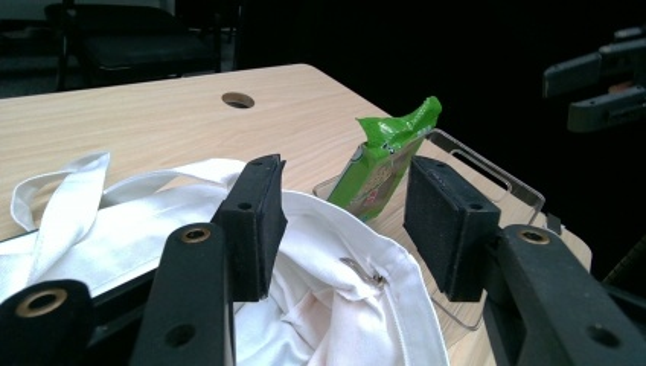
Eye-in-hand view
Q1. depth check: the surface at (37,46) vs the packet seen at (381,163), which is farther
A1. The surface at (37,46)

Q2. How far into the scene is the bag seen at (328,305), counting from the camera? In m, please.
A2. 0.242 meters

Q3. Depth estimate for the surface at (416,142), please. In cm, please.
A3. 27.6 centimeters

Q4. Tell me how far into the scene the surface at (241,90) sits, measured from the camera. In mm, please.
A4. 527 millimeters

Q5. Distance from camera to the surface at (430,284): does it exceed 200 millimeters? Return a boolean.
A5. True

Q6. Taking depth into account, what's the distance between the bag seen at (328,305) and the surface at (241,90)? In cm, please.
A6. 39.4 centimeters

